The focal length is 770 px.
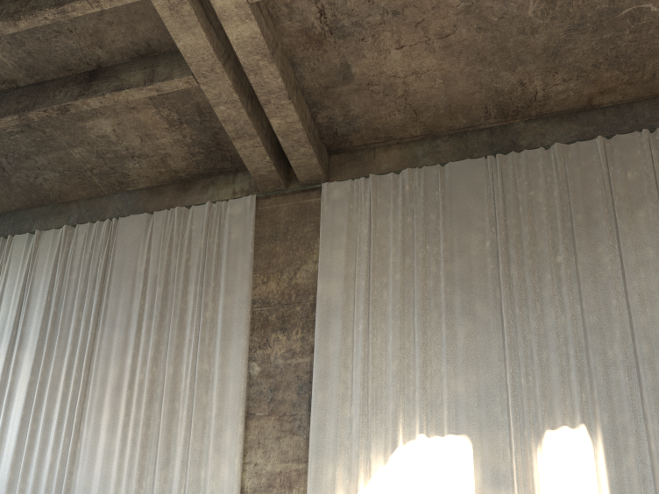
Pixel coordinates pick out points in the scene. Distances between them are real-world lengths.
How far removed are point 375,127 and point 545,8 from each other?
2943 millimetres

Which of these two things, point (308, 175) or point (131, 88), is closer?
point (131, 88)

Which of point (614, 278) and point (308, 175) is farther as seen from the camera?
point (308, 175)

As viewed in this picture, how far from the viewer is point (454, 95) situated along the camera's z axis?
11.6 m

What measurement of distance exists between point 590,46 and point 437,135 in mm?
2468

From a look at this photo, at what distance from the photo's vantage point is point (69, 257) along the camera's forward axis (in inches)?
507

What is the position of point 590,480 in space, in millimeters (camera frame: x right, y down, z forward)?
(2998, 2662, 8621)

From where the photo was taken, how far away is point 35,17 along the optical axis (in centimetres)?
987

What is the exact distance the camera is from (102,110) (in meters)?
12.0

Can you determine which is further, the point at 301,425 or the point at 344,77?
the point at 344,77

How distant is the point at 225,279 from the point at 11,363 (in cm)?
377

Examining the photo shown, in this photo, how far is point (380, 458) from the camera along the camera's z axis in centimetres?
951

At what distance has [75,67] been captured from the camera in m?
11.3

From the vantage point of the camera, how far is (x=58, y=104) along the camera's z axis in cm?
1111

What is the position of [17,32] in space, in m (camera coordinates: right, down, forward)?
(-4.18, -2.83, 10.78)

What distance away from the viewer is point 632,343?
9.50 m

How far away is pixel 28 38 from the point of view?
428 inches

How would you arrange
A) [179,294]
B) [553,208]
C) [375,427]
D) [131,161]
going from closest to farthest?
1. [375,427]
2. [553,208]
3. [179,294]
4. [131,161]

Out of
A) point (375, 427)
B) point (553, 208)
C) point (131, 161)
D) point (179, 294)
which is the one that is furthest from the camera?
point (131, 161)

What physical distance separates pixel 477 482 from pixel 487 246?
3.34m

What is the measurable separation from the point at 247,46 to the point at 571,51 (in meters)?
4.31

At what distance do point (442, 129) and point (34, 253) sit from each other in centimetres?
705

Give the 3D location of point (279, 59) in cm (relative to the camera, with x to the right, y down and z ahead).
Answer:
(-67, -242, 1065)
